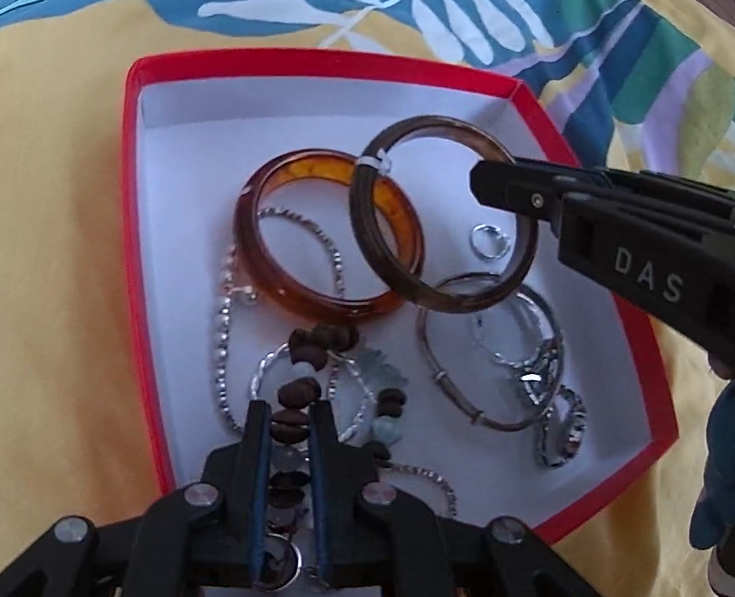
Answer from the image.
**Question:** What distance is the spot at (533, 428) from the camera at?
A) 3 inches
B) 7 inches
C) 5 inches
**Answer:** B

**Question:** What's the as-the-crow-flies distance from the spot at (325, 109) to the spot at (226, 289)?
A) 1 inch
B) 4 inches
C) 7 inches
D) 2 inches
**Answer:** B

**Question:** So how far away from us is the spot at (325, 109) in this picture?
A) 7 inches
B) 14 inches
**Answer:** A

**Question:** Tell me the distance between the camera and the spot at (635, 251). Use inches. A rough figure will do.
**Answer:** 3 inches

**Question:** Would you say the spot at (562, 537) lies more than 3 inches from where the camera is?
A) No
B) Yes
**Answer:** B

